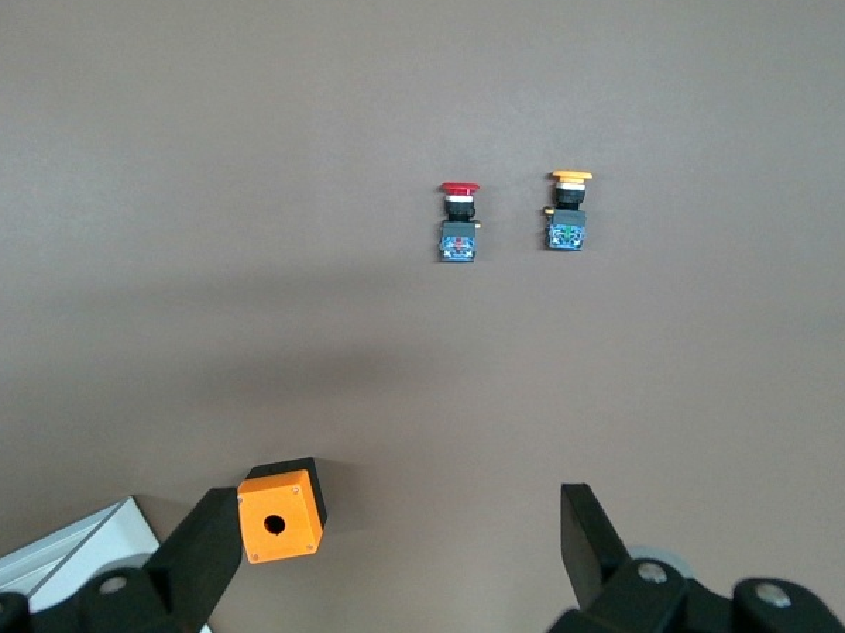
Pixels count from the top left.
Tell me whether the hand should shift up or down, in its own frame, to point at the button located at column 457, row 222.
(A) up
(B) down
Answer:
(A) up
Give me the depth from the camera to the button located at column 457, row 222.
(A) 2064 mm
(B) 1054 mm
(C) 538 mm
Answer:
(C) 538 mm
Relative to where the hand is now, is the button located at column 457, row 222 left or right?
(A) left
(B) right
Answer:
(B) right
